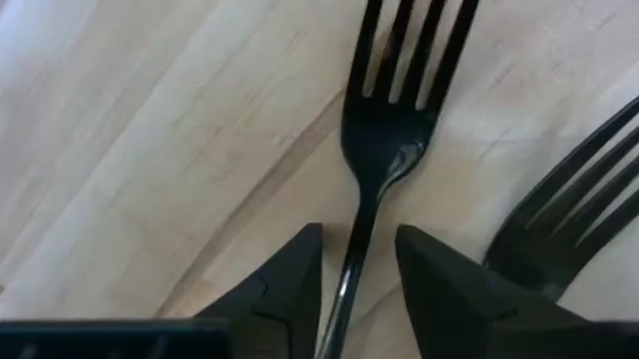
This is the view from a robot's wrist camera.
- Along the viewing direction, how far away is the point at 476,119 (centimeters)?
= 8.2
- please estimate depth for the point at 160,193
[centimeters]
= 9.8
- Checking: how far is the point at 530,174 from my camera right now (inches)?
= 3.3
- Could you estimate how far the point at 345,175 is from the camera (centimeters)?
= 8.9
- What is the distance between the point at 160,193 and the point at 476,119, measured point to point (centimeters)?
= 7.7
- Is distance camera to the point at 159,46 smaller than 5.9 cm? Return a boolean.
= false
